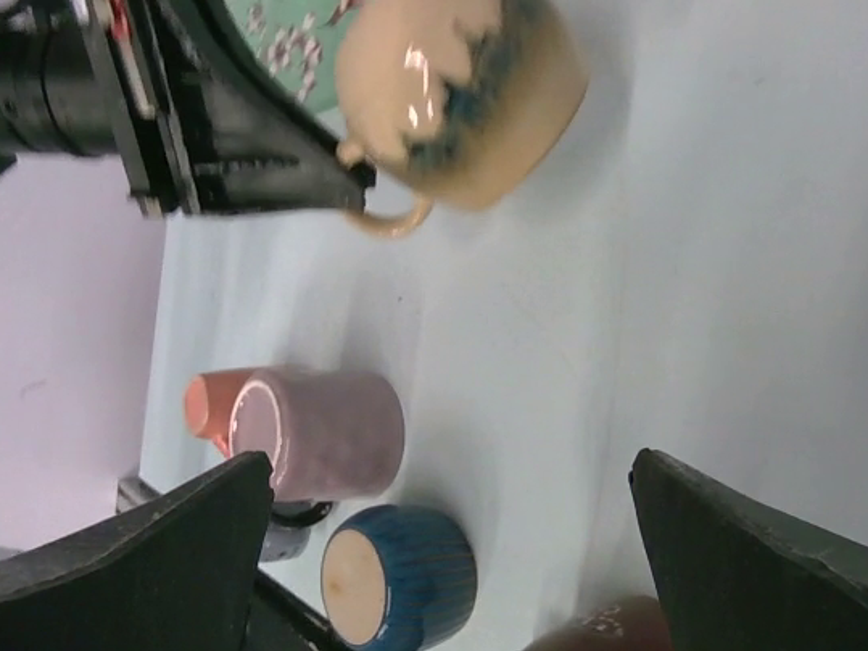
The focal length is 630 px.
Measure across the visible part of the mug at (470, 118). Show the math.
Real size ≈ 9.5 cm
Opposite edges: (345, 118), (570, 118)
Apparent size = 570 - 345 = 225 px
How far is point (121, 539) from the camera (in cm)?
9.1
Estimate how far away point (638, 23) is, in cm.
31.0
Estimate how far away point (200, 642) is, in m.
0.109
